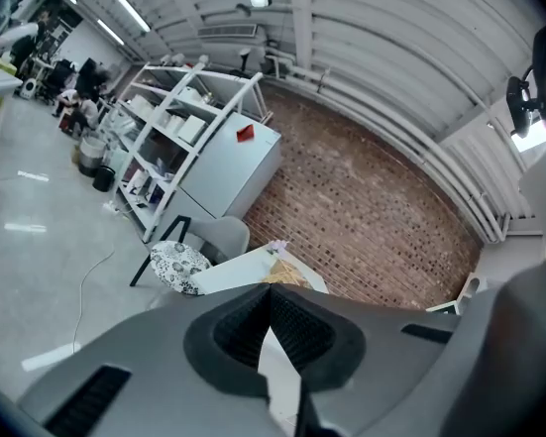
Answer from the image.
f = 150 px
> Not the pixel distance, the real one: how far is the spot at <362, 116> from the spot at <313, 175>, in m?
About 0.97 meters.
> Not the pixel distance, the real one: how far is the spot at <332, 239> from the spot at <370, 114>, in m?
About 1.51 meters.
> How far is the spot at <343, 202> from where the picture was taken, in m?
About 1.61 meters.
> please estimate depth for the spot at <370, 114>
In m, please.
About 1.32 meters.
> How far are the spot at <343, 202> and the spot at <358, 167> from each other, in m?
About 0.47 meters.
